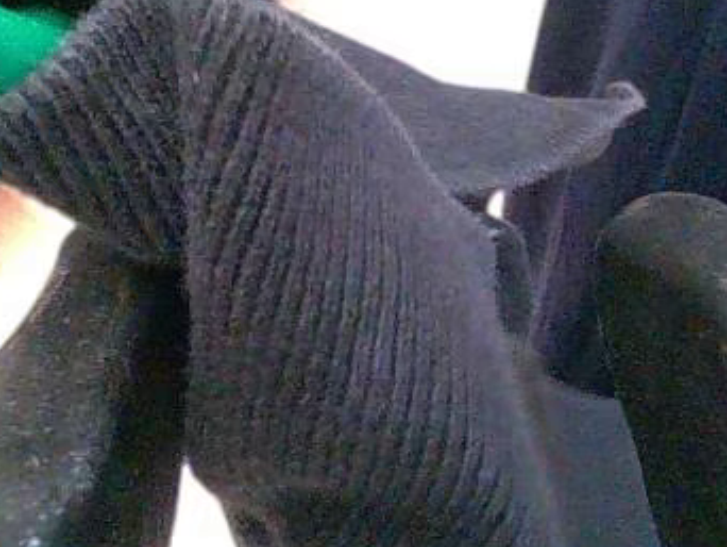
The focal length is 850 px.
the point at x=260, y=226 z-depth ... 2.5 inches.
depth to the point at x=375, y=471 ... 2.7 inches.
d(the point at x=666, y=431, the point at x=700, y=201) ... 1.0 inches.
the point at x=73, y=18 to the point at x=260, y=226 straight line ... 0.9 inches.
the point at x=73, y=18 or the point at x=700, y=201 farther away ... The point at x=700, y=201.
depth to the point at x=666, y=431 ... 3.2 inches.
